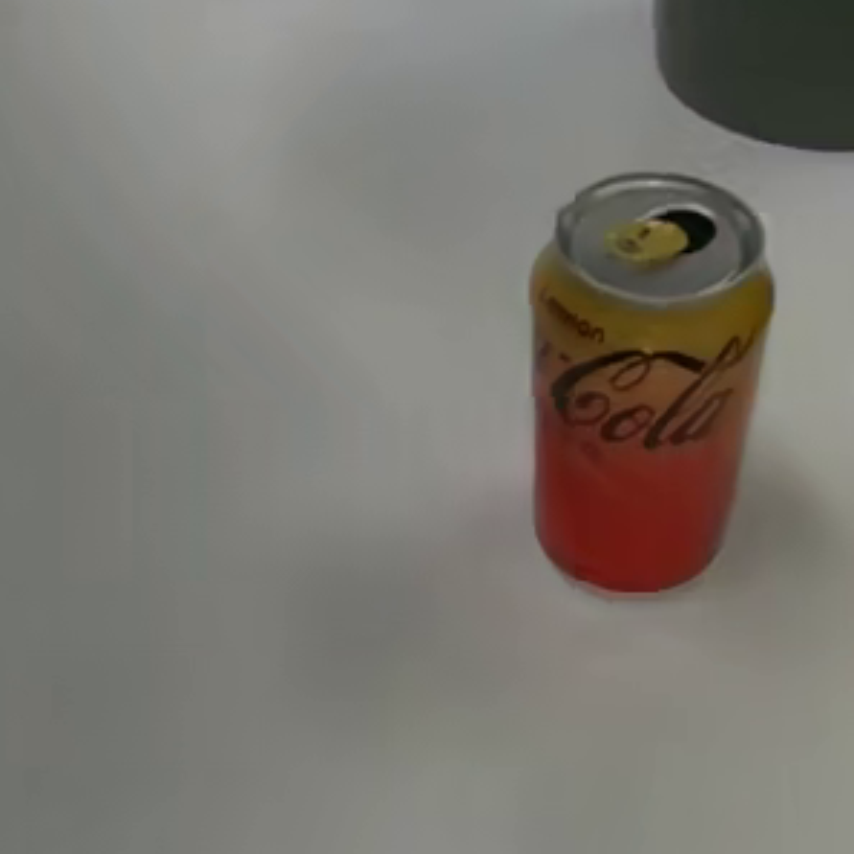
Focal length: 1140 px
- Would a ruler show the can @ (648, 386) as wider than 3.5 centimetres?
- yes
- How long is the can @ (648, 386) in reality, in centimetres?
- Around 12.7 centimetres long.
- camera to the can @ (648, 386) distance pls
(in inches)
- About 11.5 inches.
